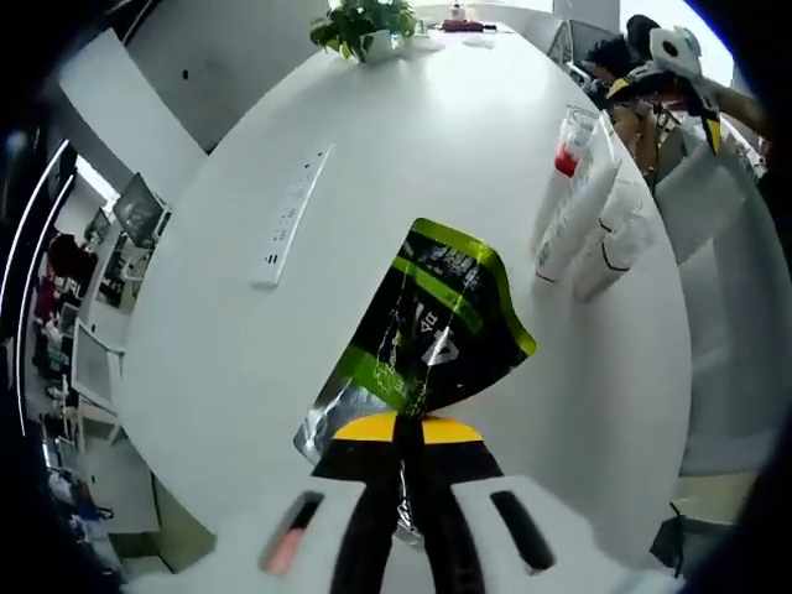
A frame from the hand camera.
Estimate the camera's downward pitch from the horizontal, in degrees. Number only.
65
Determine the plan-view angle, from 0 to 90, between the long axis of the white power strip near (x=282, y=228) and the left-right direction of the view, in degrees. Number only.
80
